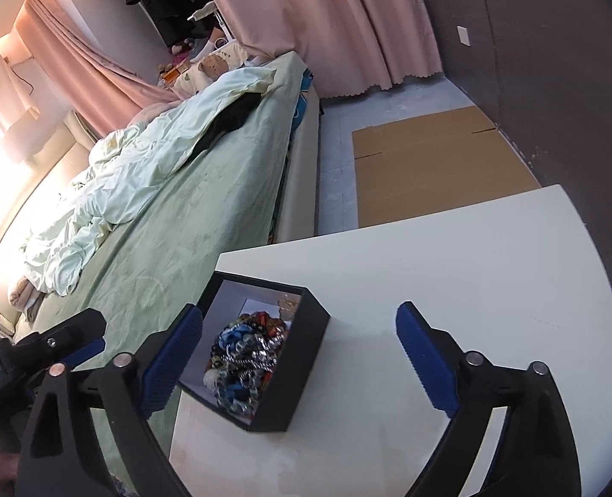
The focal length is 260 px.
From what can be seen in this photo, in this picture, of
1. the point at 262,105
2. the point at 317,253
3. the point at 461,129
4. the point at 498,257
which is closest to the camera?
the point at 498,257

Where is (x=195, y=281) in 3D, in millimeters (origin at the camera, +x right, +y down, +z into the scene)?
(-156, 47, 349)

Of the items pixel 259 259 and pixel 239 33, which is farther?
pixel 239 33

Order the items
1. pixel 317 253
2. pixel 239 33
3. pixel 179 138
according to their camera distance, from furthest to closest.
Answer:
pixel 239 33 → pixel 179 138 → pixel 317 253

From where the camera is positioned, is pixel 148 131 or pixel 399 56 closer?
pixel 148 131

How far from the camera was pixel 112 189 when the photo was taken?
0.64m

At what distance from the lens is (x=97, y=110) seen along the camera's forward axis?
1.41 meters

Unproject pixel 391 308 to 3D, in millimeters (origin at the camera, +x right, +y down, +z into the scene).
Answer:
(74, 53, 216)

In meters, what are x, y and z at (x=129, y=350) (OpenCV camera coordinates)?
(-0.265, 0.160, 0.313)

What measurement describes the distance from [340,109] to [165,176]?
1.19 meters

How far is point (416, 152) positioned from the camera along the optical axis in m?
0.95

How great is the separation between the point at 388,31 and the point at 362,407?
61.79 inches

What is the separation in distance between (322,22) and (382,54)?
0.37 meters

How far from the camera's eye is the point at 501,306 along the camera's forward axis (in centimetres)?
16.9

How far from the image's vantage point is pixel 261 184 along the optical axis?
0.52 meters

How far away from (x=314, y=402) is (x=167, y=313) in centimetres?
24.8

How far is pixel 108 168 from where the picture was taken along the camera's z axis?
3.115ft

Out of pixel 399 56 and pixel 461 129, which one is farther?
pixel 399 56

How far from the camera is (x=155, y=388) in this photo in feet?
0.21

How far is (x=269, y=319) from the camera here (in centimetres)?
23.6

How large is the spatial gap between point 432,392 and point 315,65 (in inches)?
63.11

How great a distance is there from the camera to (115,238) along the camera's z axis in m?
0.60

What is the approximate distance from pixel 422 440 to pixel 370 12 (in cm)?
157.9
